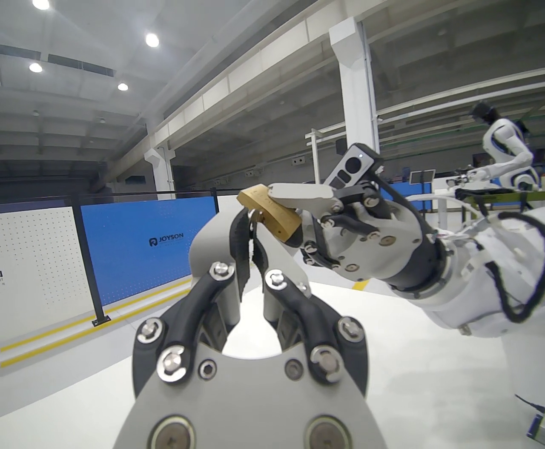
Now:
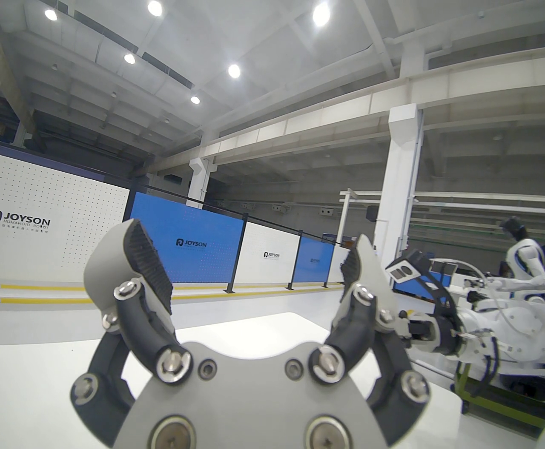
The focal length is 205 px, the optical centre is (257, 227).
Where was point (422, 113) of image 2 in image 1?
[362, 26]
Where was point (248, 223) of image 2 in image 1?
[220, 197]
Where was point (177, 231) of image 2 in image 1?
[146, 231]
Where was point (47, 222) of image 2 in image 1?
[0, 272]
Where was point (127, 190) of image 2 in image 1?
[70, 208]
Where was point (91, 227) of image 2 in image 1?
[49, 260]
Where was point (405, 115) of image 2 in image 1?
[346, 32]
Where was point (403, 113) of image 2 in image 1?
[342, 31]
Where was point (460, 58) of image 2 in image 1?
out of view
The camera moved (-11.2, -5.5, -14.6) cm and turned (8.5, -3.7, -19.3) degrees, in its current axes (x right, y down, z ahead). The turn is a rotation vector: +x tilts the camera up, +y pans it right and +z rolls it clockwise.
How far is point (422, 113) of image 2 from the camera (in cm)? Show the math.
Same point in image 1: (362, 26)
Lens distortion: too large to triangulate
Depth: about 567.0 cm
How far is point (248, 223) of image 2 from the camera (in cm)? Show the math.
Same point in image 1: (220, 197)
Lens distortion: small
With the camera's turn undone = (220, 197) rotated by (-8.5, 3.7, 19.3) degrees = (240, 219)
Parallax in x = 240 - 248 = -8 px, too small to triangulate
Depth: about 297.4 cm
